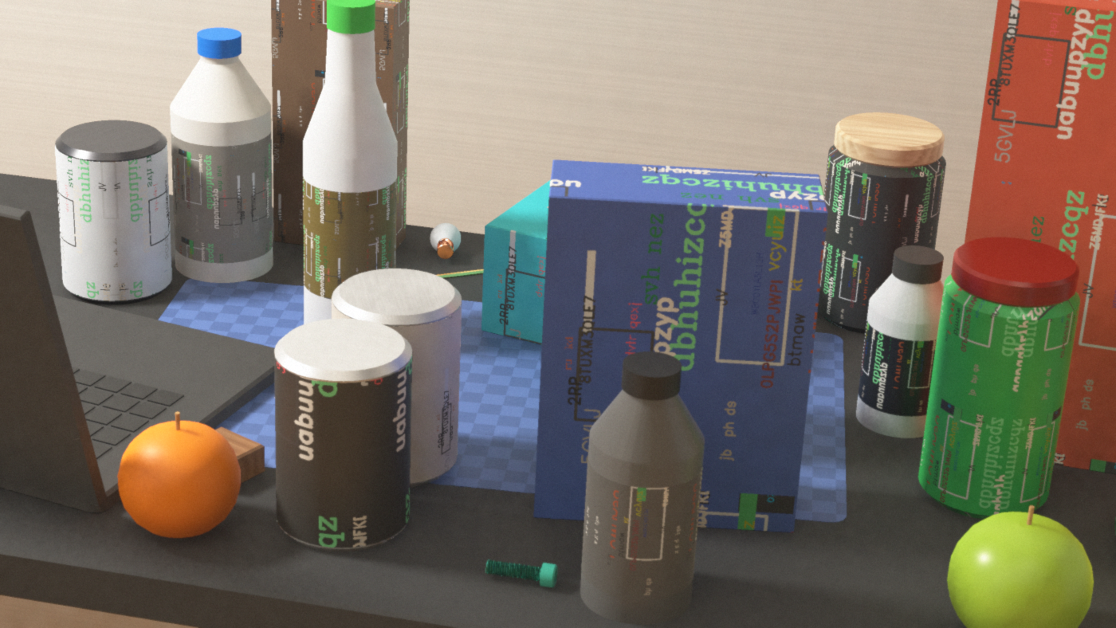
- the can seen at (114, 211)–the spot at (531, 476) distance: 0.36m
- depth to the bolt seen at (524, 571): 1.10m
- closer: the bulb seen at (445, 239) or the jar seen at (1000, 376): the jar
- measured depth of the spot at (211, 450): 1.11m
- Distance (the bolt seen at (524, 571), the jar seen at (1000, 376)): 0.29m
- the spot at (778, 56) distance to camera: 1.66m
- the can seen at (114, 211) z-depth: 1.38m
